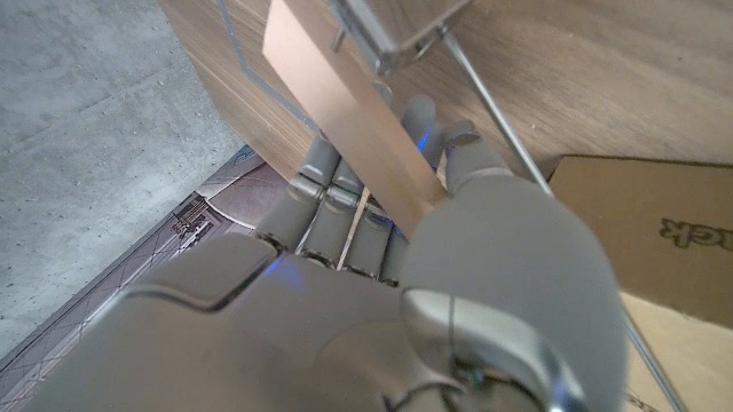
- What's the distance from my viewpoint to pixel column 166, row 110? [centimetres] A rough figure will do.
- approximately 50cm
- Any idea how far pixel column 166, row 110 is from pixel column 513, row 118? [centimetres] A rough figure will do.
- approximately 62cm
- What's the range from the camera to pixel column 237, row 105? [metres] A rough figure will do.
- approximately 0.46m
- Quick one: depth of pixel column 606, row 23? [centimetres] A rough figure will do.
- approximately 10cm
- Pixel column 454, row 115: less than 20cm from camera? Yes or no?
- yes
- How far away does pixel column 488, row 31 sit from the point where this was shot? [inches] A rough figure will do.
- approximately 5in
